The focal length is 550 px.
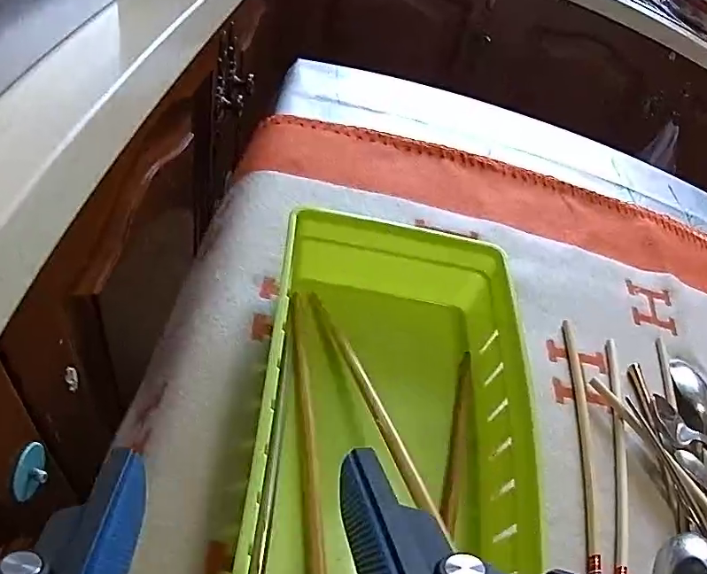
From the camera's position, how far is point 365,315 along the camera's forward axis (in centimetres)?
29.6

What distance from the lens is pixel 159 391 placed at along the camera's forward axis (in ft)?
0.808

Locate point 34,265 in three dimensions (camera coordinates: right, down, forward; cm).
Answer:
(-12.5, -1.0, 19.0)

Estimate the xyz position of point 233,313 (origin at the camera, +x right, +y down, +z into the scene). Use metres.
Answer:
(-0.062, 0.013, 0.278)

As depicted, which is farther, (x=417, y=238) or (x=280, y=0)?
(x=280, y=0)

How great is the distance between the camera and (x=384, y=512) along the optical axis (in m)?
0.094

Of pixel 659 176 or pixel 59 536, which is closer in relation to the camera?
pixel 59 536

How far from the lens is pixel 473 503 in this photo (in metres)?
0.235

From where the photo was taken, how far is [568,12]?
80.0cm

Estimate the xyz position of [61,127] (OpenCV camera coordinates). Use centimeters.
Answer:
(-12.2, -7.2, 20.4)

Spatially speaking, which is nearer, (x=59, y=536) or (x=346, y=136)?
(x=59, y=536)

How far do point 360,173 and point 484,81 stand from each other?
0.642 metres

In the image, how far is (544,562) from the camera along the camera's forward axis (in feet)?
0.586

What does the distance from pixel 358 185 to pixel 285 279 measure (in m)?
0.154

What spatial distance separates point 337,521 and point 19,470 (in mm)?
173

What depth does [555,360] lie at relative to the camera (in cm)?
31.1

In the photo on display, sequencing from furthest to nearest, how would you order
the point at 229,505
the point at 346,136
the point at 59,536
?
the point at 346,136 → the point at 229,505 → the point at 59,536

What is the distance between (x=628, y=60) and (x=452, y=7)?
1.105 feet

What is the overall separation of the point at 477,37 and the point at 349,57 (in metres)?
0.227

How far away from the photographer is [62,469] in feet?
0.987

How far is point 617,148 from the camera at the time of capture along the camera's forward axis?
964mm

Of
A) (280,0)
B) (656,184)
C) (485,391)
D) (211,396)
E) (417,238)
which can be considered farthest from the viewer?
(280,0)

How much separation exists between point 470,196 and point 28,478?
1.153 feet
